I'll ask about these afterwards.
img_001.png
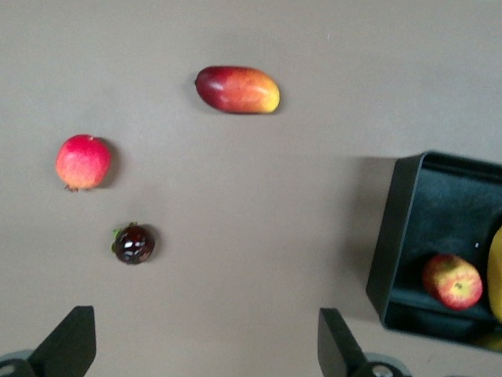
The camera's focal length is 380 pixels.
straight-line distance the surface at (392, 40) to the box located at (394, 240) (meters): 0.294
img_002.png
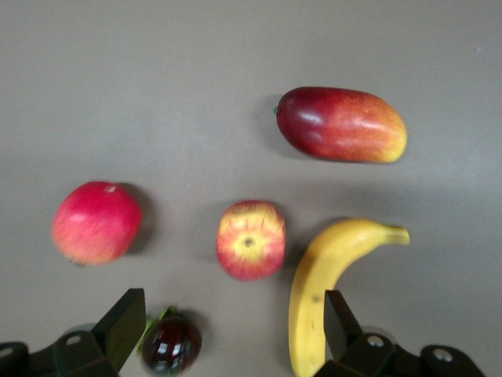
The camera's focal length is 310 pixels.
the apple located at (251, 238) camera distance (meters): 0.264
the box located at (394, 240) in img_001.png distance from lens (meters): 0.530
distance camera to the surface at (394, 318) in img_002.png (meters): 0.328
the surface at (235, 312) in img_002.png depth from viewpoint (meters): 0.336
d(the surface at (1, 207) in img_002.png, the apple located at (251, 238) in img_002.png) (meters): 0.290
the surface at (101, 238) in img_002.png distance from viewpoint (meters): 0.270
